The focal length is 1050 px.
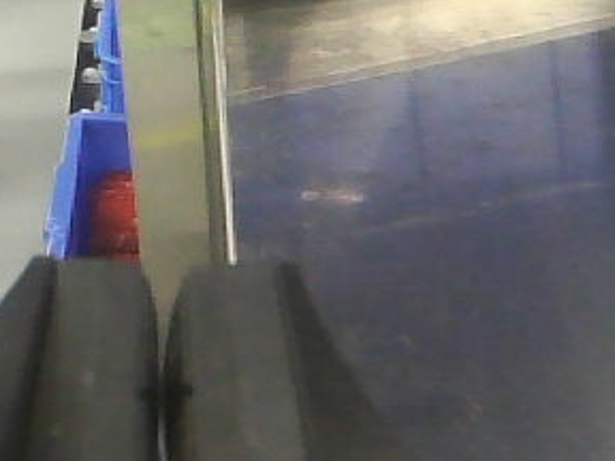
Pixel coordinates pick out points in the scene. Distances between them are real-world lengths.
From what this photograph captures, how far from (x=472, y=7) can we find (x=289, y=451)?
0.53 metres

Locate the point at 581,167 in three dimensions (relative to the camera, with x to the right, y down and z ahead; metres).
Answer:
(0.105, -0.026, 0.436)

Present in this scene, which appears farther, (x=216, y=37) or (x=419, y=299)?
(x=216, y=37)

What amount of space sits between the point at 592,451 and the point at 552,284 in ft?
0.24

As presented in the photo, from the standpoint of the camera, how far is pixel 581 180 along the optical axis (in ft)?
1.40

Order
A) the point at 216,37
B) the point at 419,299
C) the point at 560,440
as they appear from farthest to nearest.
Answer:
the point at 216,37 > the point at 419,299 > the point at 560,440

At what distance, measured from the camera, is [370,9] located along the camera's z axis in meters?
0.59

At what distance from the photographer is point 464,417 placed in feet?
1.04

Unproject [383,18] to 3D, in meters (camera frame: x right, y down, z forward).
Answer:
(0.042, -0.115, 0.577)

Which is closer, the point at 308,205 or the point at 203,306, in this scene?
the point at 203,306

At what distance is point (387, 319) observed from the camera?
1.166 feet

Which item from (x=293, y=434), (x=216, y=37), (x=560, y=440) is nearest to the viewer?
(x=293, y=434)

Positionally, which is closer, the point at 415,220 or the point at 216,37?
the point at 415,220

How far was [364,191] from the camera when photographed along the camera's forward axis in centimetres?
42.3

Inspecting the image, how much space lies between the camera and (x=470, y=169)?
1.423ft

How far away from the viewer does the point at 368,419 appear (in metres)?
0.09

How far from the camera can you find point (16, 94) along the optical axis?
7.264 ft

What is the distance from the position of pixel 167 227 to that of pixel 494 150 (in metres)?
0.21

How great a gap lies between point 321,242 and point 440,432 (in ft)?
0.33

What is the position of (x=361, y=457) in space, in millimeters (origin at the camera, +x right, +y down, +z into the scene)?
(4, 17, 85)

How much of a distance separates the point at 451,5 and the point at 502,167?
0.19m

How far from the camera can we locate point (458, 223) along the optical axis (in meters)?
0.40

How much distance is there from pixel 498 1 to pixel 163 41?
188mm
